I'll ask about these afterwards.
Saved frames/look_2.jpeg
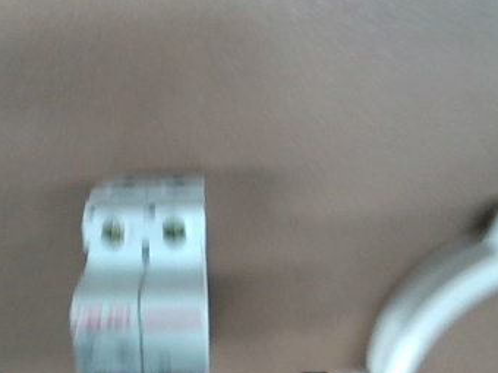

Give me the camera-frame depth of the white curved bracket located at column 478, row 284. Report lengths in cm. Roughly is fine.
20
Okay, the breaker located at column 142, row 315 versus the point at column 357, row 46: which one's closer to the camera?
breaker located at column 142, row 315
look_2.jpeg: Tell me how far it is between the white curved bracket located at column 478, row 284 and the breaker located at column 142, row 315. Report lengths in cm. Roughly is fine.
12
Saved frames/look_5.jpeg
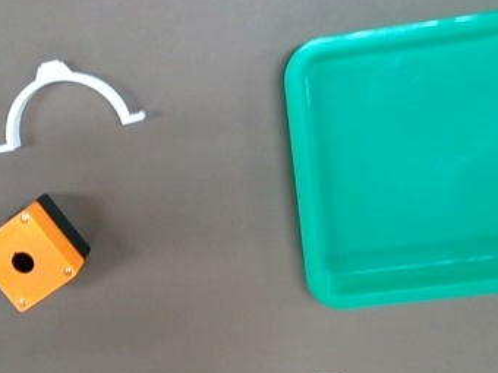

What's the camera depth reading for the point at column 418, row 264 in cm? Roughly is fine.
59
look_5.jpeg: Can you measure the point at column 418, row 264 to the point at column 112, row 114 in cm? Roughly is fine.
34
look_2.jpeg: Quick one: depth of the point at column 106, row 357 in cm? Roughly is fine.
15
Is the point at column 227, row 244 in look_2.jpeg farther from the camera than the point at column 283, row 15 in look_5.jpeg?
No.
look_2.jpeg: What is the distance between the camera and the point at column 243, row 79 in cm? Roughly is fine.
20
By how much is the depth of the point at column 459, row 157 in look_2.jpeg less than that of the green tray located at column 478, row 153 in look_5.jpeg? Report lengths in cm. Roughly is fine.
36
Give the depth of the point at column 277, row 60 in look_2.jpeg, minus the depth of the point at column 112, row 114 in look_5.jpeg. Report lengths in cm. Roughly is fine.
-35
